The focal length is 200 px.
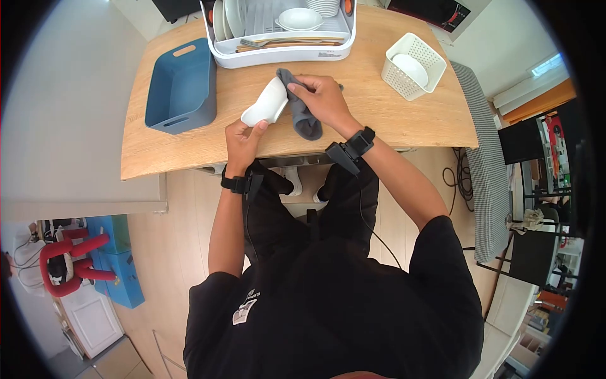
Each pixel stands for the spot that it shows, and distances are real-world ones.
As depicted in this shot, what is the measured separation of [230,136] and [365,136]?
0.248 meters

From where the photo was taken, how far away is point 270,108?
31.9 cm

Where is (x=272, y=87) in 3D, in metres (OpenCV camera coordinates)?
(-0.033, -0.176, 0.303)

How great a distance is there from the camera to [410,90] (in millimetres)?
386

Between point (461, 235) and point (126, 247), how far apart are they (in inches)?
110.55

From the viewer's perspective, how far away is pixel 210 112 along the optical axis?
1.368ft

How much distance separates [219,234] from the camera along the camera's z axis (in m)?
0.374

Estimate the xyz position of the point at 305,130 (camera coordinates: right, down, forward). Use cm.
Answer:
(2.7, -12.3, 38.9)

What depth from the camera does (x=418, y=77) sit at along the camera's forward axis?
0.379 metres

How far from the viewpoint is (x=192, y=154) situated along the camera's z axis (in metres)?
0.434

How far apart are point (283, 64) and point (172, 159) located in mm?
387

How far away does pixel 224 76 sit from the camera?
0.441 meters

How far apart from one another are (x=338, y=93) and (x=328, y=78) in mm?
33

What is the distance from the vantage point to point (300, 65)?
1.468ft

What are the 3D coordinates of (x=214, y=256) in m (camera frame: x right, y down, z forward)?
(-0.164, 0.141, 0.370)

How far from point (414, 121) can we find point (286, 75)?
1.174 ft

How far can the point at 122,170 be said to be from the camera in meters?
0.427
